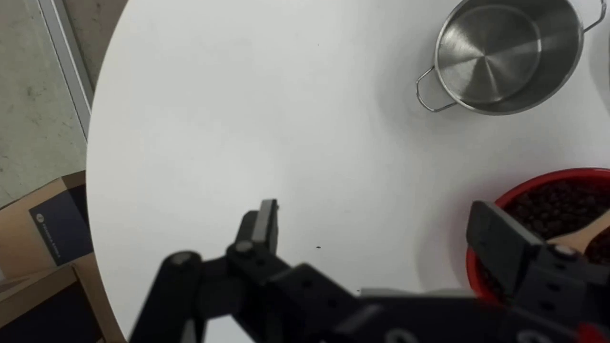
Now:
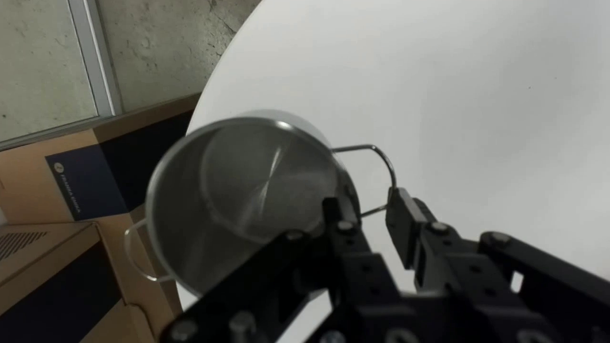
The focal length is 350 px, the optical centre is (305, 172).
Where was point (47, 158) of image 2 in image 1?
[30, 211]
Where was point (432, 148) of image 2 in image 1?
[268, 114]
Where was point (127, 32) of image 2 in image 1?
hidden
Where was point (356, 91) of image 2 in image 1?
[199, 80]
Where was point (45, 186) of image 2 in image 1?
[31, 237]
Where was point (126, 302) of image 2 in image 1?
[107, 341]
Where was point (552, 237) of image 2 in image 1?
[389, 174]
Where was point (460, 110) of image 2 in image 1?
[278, 77]
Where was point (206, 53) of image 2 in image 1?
hidden
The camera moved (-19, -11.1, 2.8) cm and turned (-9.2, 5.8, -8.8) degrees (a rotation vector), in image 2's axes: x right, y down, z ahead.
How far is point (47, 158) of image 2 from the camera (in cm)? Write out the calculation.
Same point in image 1: (30, 211)
Lens distortion: small
With the camera's turn undone = (30, 211) rotated by (9.2, -5.8, 8.8) degrees = (-33, 106)
Parallax in x = -33 − 47 = -80 px
Pixels from centre = -33 − 305 = -338 px
Depth = (focal length × move right − pixels from centre × move ahead) / parallax = (350 × (-19) − (-338) × 2.8) / (-80) = (-6650 − (-946.4)) / (-80) = -5703.6 / (-80) = 71.3 cm
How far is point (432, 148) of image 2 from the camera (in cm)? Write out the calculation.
Same point in image 1: (268, 114)
Lens distortion: small
With the camera's turn undone = (268, 114) rotated by (9.2, -5.8, 8.8) degrees = (244, 45)
Parallax in x = 244 − 432 = -188 px
Pixels from centre = 244 − 305 = -61 px
Depth = (focal length × move right − pixels from centre × move ahead) / parallax = (350 × (-19) − (-61) × 2.8) / (-188) = (-6650 − (-170.8)) / (-188) = -6479.2 / (-188) = 34.5 cm
